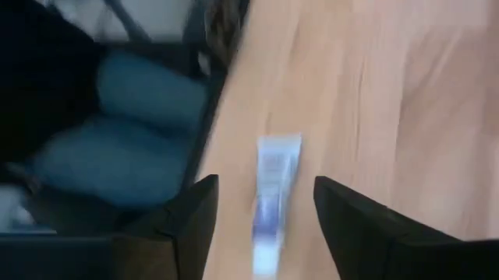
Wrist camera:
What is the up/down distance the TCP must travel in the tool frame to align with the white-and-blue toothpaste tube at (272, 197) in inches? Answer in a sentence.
The tool-frame vertical offset from the gripper line to the white-and-blue toothpaste tube at (272, 197) comes out to 1.8 inches down.
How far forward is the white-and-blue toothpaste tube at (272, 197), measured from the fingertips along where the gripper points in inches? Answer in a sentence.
The along-axis distance from the fingertips to the white-and-blue toothpaste tube at (272, 197) works out to 2.3 inches.
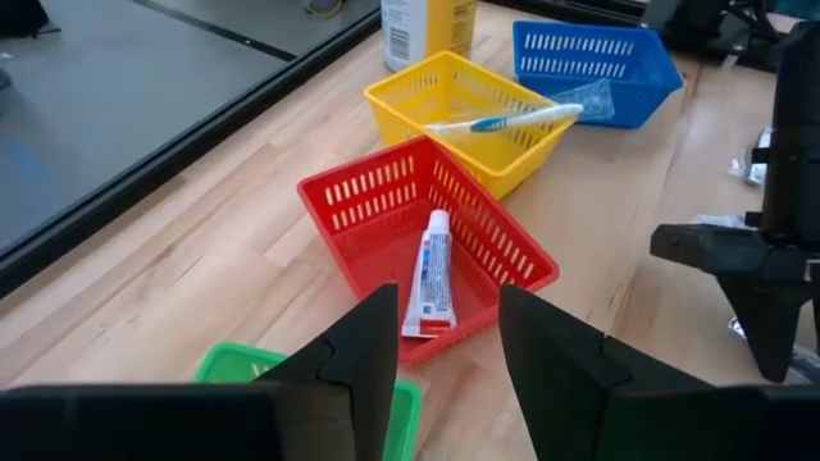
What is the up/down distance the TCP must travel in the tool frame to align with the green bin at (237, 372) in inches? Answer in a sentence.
The tool-frame vertical offset from the gripper line to the green bin at (237, 372) comes out to 3.3 inches down.
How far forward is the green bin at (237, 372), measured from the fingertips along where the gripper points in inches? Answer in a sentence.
The along-axis distance from the fingertips to the green bin at (237, 372) works out to 3.1 inches.
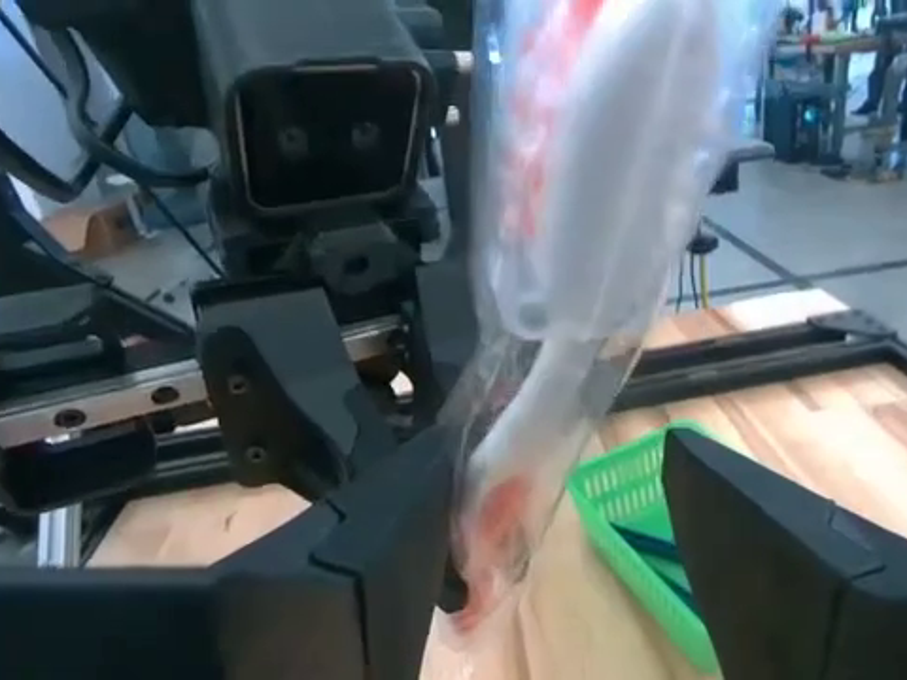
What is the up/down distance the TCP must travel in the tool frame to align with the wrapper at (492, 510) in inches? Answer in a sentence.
The tool-frame vertical offset from the gripper line to the wrapper at (492, 510) comes out to 0.4 inches down.
